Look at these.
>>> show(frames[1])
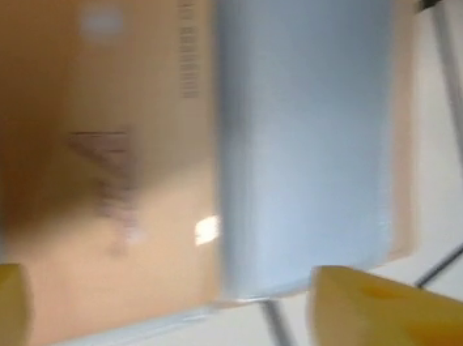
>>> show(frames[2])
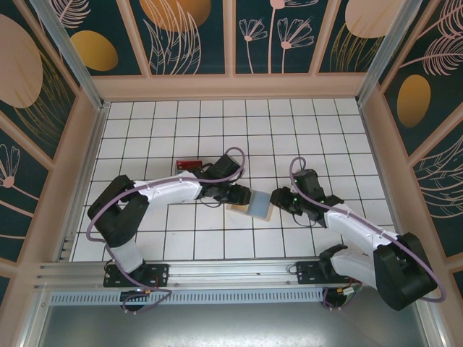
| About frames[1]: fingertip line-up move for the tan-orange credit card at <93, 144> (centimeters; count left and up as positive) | (1.8, 0.8) |
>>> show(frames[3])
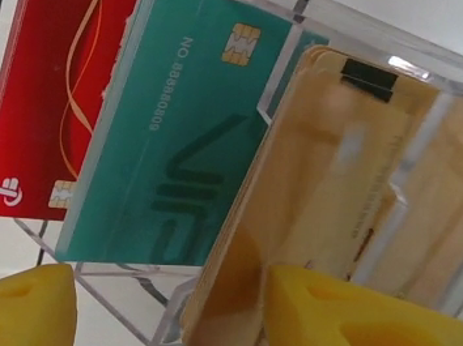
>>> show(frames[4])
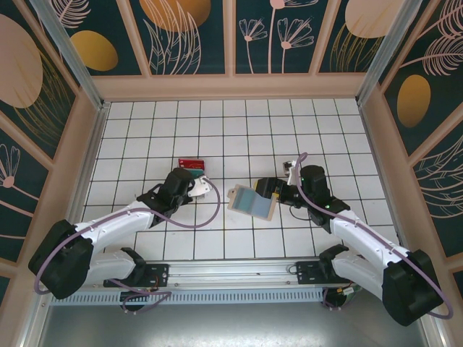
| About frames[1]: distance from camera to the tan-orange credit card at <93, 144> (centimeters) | 12.4 |
